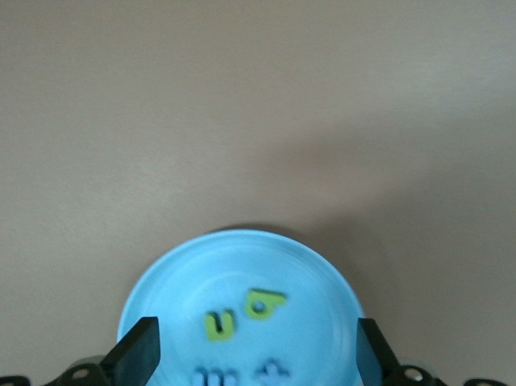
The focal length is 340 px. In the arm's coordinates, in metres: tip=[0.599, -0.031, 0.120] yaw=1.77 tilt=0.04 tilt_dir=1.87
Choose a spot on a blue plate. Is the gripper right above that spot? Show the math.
Blue plate: pixel (242, 258)
Going straight down, the gripper lands at: (261, 272)
Offset right in the picture ≈ -0.016 m
Offset up in the picture ≈ 0.012 m
Picture right, in the arm's axes = (cos(yaw), sin(yaw)) = (cos(1.77), sin(1.77)) = (-0.198, 0.980)
Picture up, in the arm's axes = (-sin(yaw), cos(yaw)) = (-0.980, -0.198)
Move = offset right * picture right + offset up * picture up = -0.016 * (-0.198, 0.980) + 0.012 * (-0.980, -0.198) = (-0.009, -0.018) m
Target = tip + move = (0.599, -0.031) + (-0.009, -0.018) = (0.590, -0.049) m
Length of the move = sqrt((-0.009)^2 + (-0.018)^2) = 0.02012 m
Lined up (within 0.02 m)? 0.02012 >= 0.02, so no
